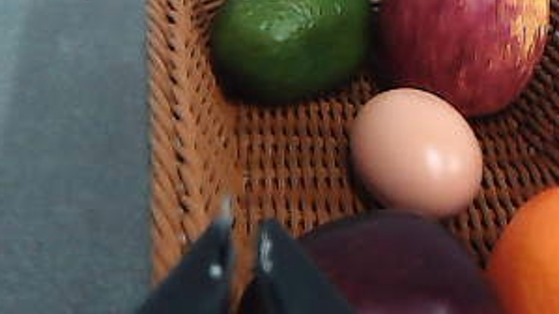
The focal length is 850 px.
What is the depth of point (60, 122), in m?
0.367
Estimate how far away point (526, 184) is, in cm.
34.1
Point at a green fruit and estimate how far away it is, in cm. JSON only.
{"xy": [290, 28], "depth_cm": 34.3}
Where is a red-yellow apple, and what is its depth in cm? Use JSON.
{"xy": [464, 25], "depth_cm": 34.1}
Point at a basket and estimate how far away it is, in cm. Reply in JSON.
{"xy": [191, 101], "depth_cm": 28.6}
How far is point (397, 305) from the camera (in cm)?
20.1
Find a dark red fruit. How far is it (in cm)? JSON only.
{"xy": [415, 298], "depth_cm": 20.3}
